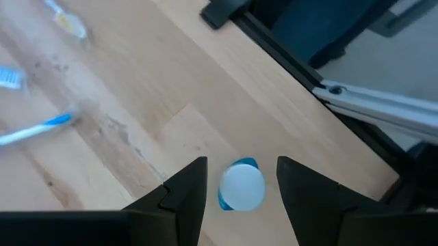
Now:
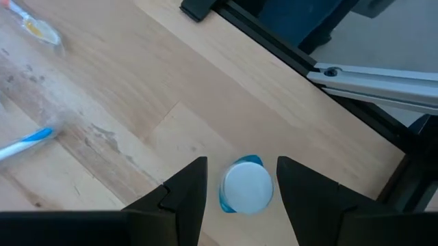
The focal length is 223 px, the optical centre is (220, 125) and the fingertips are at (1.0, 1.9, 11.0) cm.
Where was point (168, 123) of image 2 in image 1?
[176, 121]
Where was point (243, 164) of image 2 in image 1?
[241, 166]
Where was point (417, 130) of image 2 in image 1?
[414, 155]
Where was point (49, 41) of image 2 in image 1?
[76, 34]
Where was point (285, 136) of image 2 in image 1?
[284, 144]
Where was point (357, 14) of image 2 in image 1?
[373, 32]
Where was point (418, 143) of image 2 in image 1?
[413, 168]
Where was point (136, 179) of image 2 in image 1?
[141, 170]
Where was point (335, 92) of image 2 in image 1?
[338, 110]
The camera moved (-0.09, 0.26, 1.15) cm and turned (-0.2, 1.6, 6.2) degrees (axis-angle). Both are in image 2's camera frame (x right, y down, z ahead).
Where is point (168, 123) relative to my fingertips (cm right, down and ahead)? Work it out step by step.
Match in image 1: (176, 121)
Lens distortion: small
Without the rotation = (176, 121) rotated by (0.2, -1.6, -6.2) degrees = (169, 125)
Parallax in y = 125 - 123 = 2 px, too small to triangulate
Depth by eye ~ 19.1 cm
Right of the camera = (x - centre x) * depth / focal length = (168 - 220) * 19.1 / 223 = -4.5 cm
Down from the camera = (y - centre y) * depth / focal length = (123 - 125) * 19.1 / 223 = -0.2 cm
Offset = (right, down, depth) - fingertips = (-4.5, -0.2, 19.1) - (1.0, 1.9, 11.0) = (-5.5, -2.1, 8.1) cm
Would the fingertips close on that exact spot? no
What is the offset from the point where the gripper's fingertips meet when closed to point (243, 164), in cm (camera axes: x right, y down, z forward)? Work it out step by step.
Match in image 1: (241, 166)
Lens distortion: small
Without the rotation = (241, 166) rotated by (0.2, -1.6, -6.2) degrees = (239, 163)
Parallax in x = 239 - 243 = -4 px, too small to triangulate
Depth by eye ~ 9.4 cm
Right of the camera = (x - centre x) * depth / focal length = (243 - 220) * 9.4 / 223 = 1.0 cm
Down from the camera = (y - centre y) * depth / focal length = (164 - 125) * 9.4 / 223 = 1.6 cm
Offset = (right, down, depth) - fingertips = (1.0, 1.6, 9.4) - (1.0, 1.9, 11.0) = (0.0, -0.3, -1.6) cm
Would the fingertips close on that exact spot? yes
